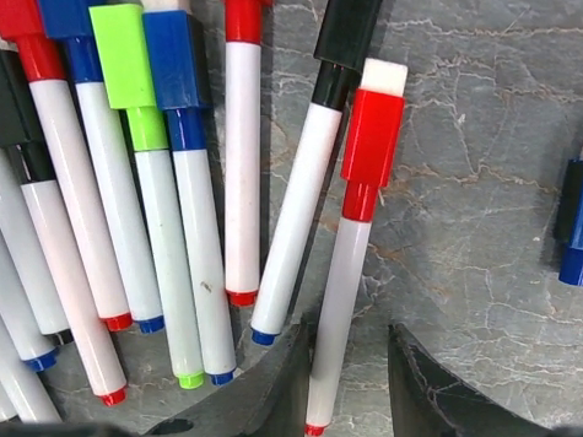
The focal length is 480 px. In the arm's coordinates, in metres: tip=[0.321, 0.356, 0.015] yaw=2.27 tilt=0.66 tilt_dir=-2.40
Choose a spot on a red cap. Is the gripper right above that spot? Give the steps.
Red cap: pixel (25, 11)
Where the gripper would land: (347, 340)
Error right in the image ≈ -0.079 m
Error up in the image ≈ 0.090 m
Image right, in the arm's axes = (cos(yaw), sin(yaw)) = (cos(2.27), sin(2.27)) = (-0.644, 0.765)
Image up, in the arm's axes = (-sin(yaw), cos(yaw)) = (-0.765, -0.644)
Move = error right × image right + error up × image up = -0.079 × (-0.644, 0.765) + 0.090 × (-0.765, -0.644) = (-0.018, -0.118) m
Target = tip + move = (0.321, 0.356) + (-0.018, -0.118) = (0.303, 0.238) m
Distance to move = √((-0.018)² + (-0.118)²) = 0.119 m
Lined up (within 0.02 m)? 0.119 ≥ 0.02, so no
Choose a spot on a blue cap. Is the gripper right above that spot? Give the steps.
Blue cap: pixel (155, 324)
Where the gripper would land: (347, 340)
Error right in the image ≈ -0.058 m
Error up in the image ≈ 0.006 m
Image right, in the arm's axes = (cos(yaw), sin(yaw)) = (cos(2.27), sin(2.27)) = (-0.644, 0.765)
Image up, in the arm's axes = (-sin(yaw), cos(yaw)) = (-0.765, -0.644)
Move = error right × image right + error up × image up = -0.058 × (-0.644, 0.765) + 0.006 × (-0.765, -0.644) = (0.033, -0.048) m
Target = tip + move = (0.321, 0.356) + (0.033, -0.048) = (0.354, 0.308) m
Distance to move = √(0.033² + (-0.048)²) = 0.058 m
Lined up (within 0.02 m)? 0.058 ≥ 0.02, so no
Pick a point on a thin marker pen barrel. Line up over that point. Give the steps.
Thin marker pen barrel: pixel (65, 125)
Where the gripper would land: (347, 340)
Error right in the image ≈ -0.075 m
Error up in the image ≈ 0.063 m
Image right, in the arm's axes = (cos(yaw), sin(yaw)) = (cos(2.27), sin(2.27)) = (-0.644, 0.765)
Image up, in the arm's axes = (-sin(yaw), cos(yaw)) = (-0.765, -0.644)
Move = error right × image right + error up × image up = -0.075 × (-0.644, 0.765) + 0.063 × (-0.765, -0.644) = (0.000, -0.098) m
Target = tip + move = (0.321, 0.356) + (0.000, -0.098) = (0.321, 0.258) m
Distance to move = √(0.000² + (-0.098)²) = 0.098 m
Lined up already (within 0.02 m)? 0.098 ≥ 0.02, so no
